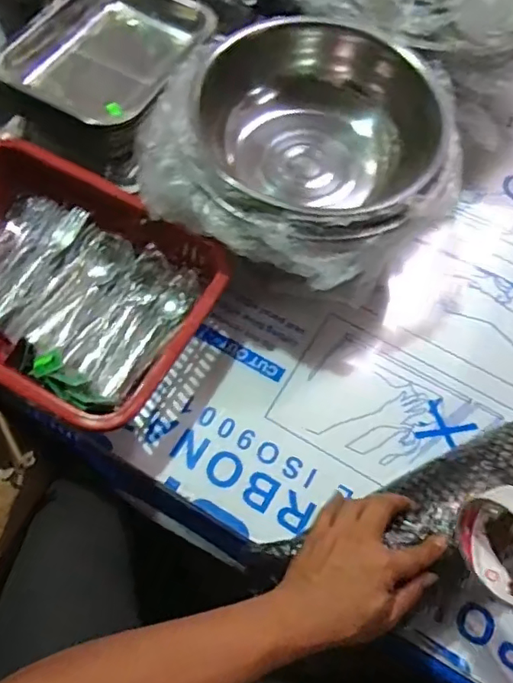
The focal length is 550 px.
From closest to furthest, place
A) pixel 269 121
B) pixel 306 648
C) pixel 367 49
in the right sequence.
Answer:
pixel 306 648
pixel 367 49
pixel 269 121

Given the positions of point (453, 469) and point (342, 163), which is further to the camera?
point (342, 163)

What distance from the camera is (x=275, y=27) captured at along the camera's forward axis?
0.610m

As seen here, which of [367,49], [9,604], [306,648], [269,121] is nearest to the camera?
[306,648]

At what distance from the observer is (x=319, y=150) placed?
2.160 ft

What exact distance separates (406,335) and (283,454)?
0.677ft

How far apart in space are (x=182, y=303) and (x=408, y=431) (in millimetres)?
291

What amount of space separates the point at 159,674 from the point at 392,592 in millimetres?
185

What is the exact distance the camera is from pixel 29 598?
48.9cm

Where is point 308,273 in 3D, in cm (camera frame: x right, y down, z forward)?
(5.0, -6.5, 56.2)

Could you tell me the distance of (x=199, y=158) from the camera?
0.556 meters

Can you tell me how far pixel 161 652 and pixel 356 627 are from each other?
0.141 meters

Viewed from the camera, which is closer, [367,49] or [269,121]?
[367,49]

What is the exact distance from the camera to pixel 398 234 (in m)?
0.586

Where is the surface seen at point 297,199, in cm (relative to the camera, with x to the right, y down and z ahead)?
(4.6, -16.6, 68.2)

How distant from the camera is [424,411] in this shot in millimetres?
627

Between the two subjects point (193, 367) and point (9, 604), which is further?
point (193, 367)

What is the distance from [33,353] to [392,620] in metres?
0.433

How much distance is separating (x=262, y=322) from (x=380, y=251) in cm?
16.1

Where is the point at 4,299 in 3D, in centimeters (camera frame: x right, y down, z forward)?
(-28.8, -4.6, 61.3)

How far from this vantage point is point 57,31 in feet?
2.355

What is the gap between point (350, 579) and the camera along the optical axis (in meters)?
0.398

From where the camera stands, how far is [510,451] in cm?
50.7
